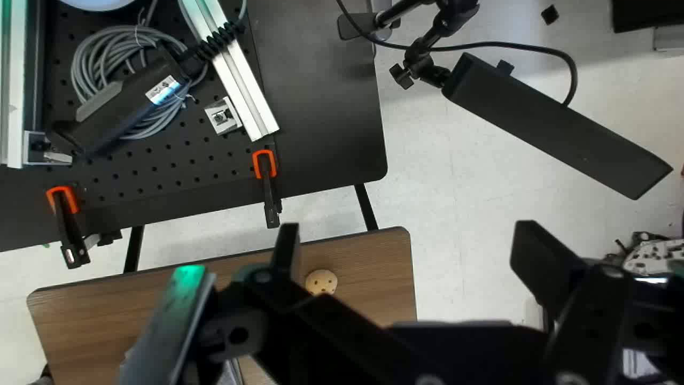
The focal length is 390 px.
| depth at the spot at pixel (164, 333) | 9.0 cm |
| real distance the spot at pixel (500, 31) to the spot at pixel (553, 132) | 118.4 cm |
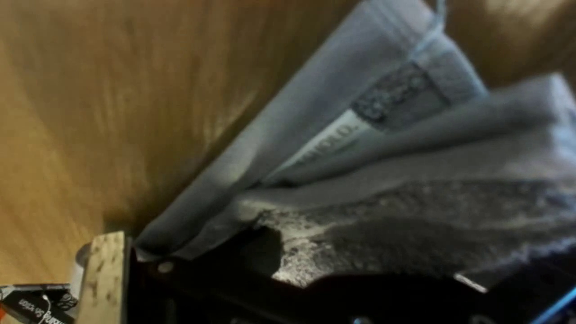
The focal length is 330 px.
| depth at the towel near (359, 135) | 8.7 cm |
| real distance the spot at pixel (410, 160) to the towel near (359, 135) | 1.6 cm |
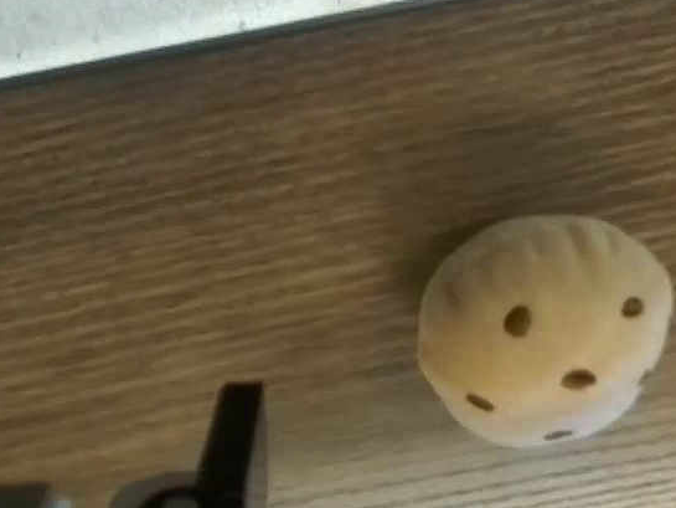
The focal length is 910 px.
| depth at the round pale-tan cookie near (545, 329) | 16.9 cm |
| real distance the spot at pixel (370, 137) to the round pale-tan cookie near (545, 329) | 5.4 cm |
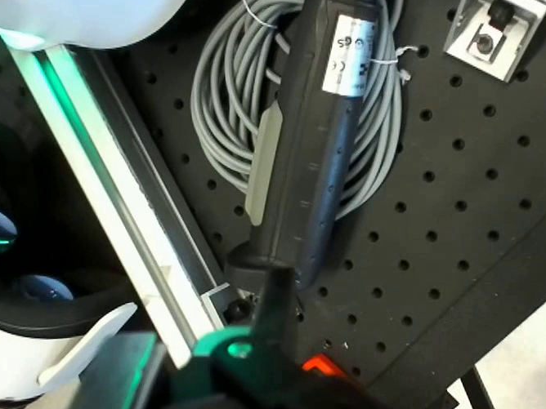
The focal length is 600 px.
| depth at the black pegboard near (458, 253) | 34.6 cm |
| real distance the silver rail near (115, 196) to the black pegboard near (458, 253) | 21.8 cm |
